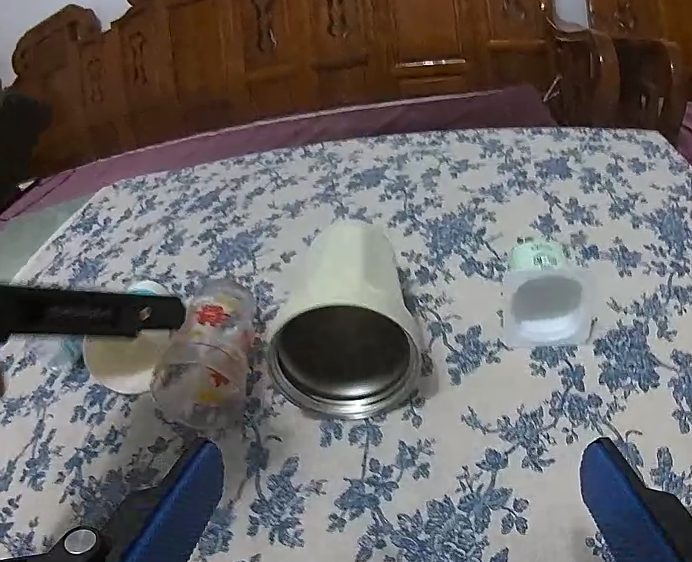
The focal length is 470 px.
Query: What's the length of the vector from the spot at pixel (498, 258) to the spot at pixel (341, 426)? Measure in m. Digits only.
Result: 0.211
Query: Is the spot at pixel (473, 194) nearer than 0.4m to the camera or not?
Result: No
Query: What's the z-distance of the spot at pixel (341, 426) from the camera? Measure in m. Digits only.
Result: 0.293
